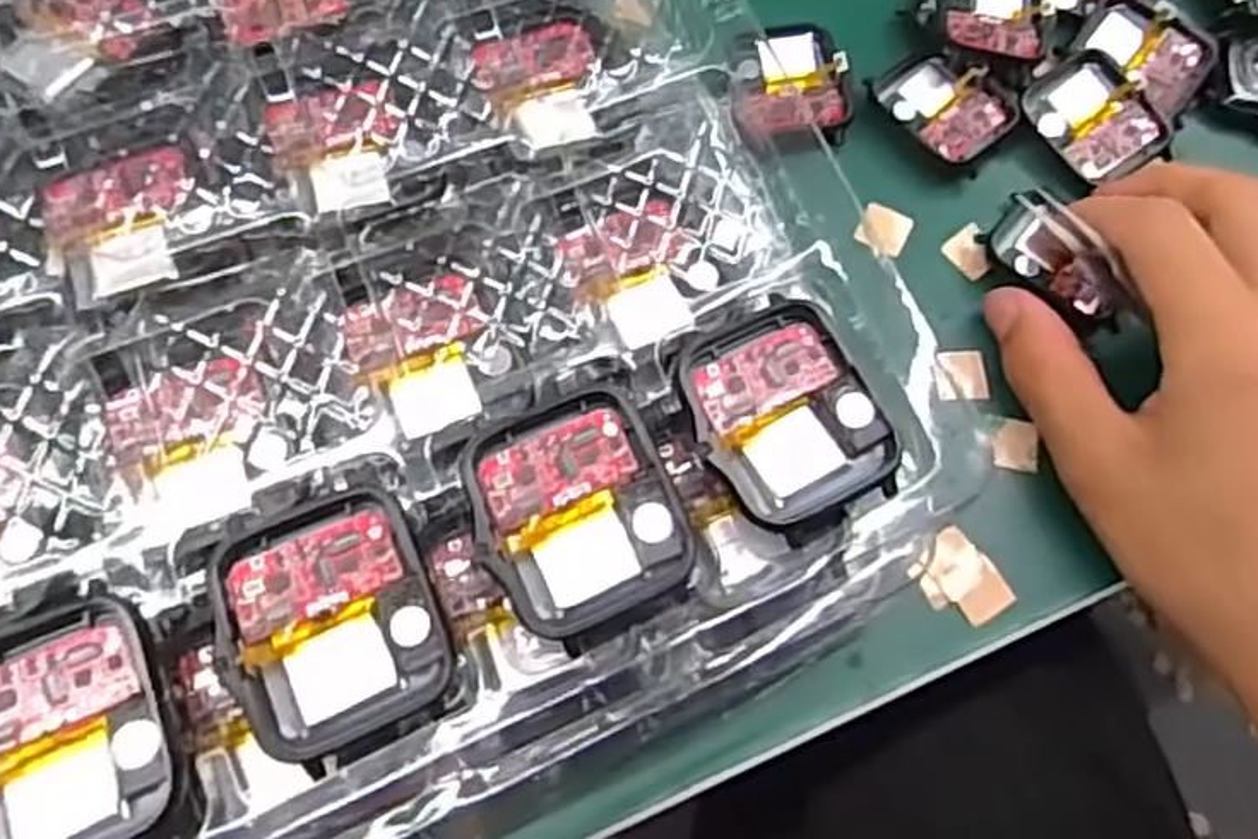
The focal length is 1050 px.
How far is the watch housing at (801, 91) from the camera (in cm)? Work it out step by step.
Edges: (796, 24), (796, 137)
True size ≈ 3.8 cm
Size in pixels = 137 − 24 = 113 px
Distance from the camera = focal length × true size / size in pixels = 1050 × 3.8 / 113 = 35.3 cm
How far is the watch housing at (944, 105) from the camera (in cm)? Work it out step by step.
Edges: (898, 65), (988, 155)
True size ≈ 4.2 cm
Size in pixels = √((988 − 898)² + (155 − 65)²) = 127 px
Distance from the camera = focal length × true size / size in pixels = 1050 × 4.2 / 127 = 34.7 cm
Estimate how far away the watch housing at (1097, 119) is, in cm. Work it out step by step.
Edges: (1052, 67), (1137, 169)
True size ≈ 4.3 cm
Size in pixels = √((1137 − 1052)² + (169 − 67)²) = 133 px
Distance from the camera = focal length × true size / size in pixels = 1050 × 4.3 / 133 = 33.9 cm
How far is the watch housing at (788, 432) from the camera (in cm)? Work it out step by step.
Edges: (732, 329), (838, 511)
True size ≈ 4.3 cm
Size in pixels = √((838 − 732)² + (511 − 329)²) = 211 px
Distance from the camera = focal length × true size / size in pixels = 1050 × 4.3 / 211 = 21.4 cm
